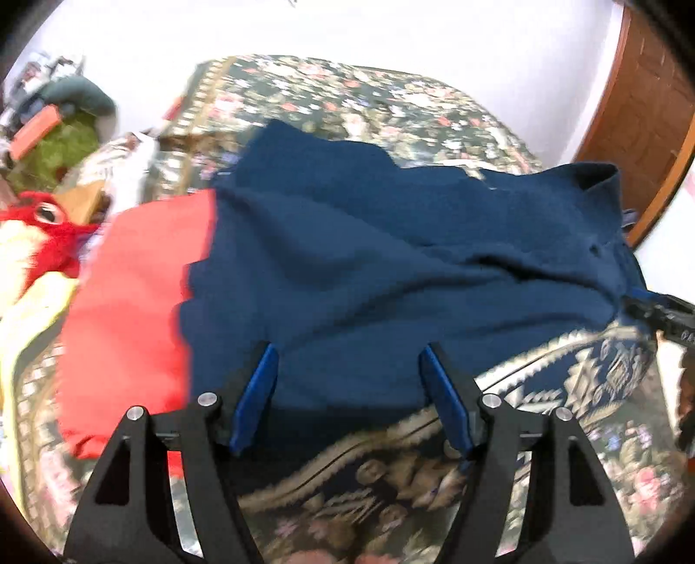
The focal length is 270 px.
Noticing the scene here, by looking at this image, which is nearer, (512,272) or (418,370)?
(418,370)

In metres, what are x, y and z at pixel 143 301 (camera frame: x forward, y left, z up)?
(0.127, 0.126, -0.013)

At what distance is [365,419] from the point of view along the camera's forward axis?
9.7 cm

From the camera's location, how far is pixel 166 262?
0.15 meters

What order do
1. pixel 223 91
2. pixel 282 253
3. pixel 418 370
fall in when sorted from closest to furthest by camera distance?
pixel 418 370
pixel 282 253
pixel 223 91

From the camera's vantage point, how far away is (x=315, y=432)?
9.5 cm

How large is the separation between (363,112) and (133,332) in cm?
40.1

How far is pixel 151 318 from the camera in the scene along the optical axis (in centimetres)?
12.0

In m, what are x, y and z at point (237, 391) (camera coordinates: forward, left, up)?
(0.076, 0.036, -0.036)

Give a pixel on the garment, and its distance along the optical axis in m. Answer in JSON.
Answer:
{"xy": [391, 269], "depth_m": 0.120}

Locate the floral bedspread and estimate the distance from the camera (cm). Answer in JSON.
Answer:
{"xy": [347, 95], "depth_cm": 35.5}

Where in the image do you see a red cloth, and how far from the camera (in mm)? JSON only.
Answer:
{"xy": [139, 303], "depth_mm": 125}

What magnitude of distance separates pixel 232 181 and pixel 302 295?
0.307 feet

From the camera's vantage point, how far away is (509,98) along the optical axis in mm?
1071

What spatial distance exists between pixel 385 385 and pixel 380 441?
1.01 inches

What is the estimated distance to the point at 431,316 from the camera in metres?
0.12

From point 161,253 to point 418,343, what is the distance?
17.2 cm

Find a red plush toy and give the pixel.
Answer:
[47, 226]

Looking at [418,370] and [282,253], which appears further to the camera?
[282,253]

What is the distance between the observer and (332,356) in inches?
4.28

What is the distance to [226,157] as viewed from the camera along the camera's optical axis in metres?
0.28
